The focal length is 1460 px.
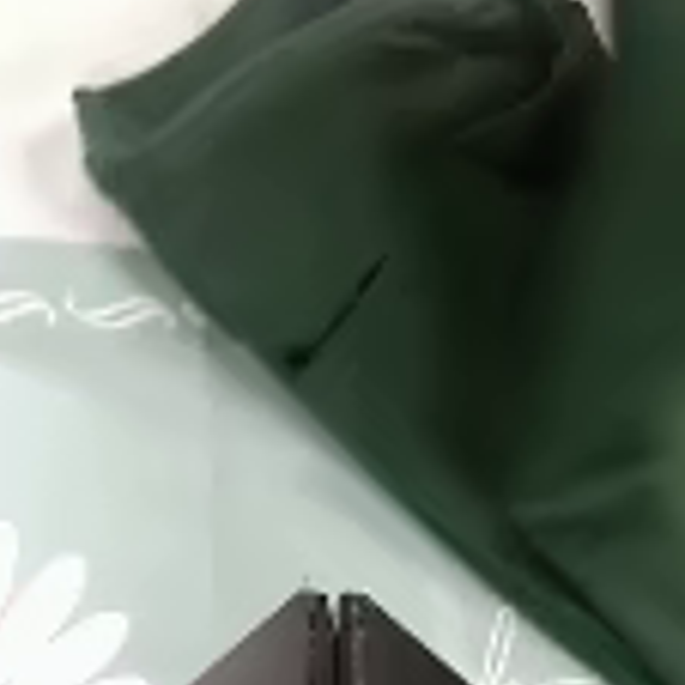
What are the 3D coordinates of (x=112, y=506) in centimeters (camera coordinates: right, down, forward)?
(-6.2, 4.4, 39.1)

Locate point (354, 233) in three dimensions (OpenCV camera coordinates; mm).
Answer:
(4, -32, 435)

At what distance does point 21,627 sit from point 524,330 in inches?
7.28

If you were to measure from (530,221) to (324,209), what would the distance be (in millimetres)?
77

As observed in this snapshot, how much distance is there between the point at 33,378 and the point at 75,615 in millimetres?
63

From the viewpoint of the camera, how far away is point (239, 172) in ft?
1.370

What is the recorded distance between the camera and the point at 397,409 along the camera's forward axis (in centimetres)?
43.7

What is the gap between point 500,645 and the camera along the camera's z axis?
45.2cm

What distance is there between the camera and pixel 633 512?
47.1 cm

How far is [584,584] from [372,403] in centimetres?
9.4

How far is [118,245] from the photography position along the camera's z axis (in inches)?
15.91

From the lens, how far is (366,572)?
0.430m

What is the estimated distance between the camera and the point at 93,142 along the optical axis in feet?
1.326

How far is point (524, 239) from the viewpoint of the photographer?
469 mm

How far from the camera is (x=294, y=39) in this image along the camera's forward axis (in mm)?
436

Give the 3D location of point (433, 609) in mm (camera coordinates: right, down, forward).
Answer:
(28, 81, 441)

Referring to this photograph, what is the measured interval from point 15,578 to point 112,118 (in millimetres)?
129

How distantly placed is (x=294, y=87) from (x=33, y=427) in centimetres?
12.5
